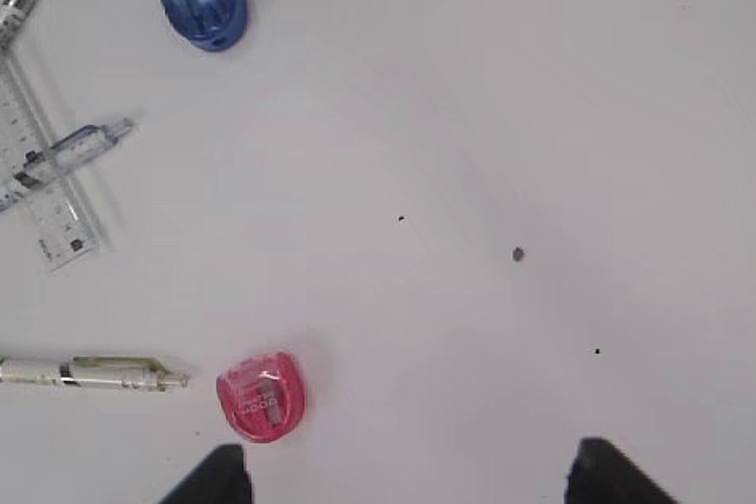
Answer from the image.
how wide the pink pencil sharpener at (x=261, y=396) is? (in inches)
1.6 inches
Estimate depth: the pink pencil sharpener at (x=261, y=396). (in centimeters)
37.1 centimeters
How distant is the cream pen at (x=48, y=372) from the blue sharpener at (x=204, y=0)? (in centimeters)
19.7 centimeters
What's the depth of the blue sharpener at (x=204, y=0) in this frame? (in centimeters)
37.7 centimeters
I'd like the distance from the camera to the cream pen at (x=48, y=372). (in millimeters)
393 millimeters
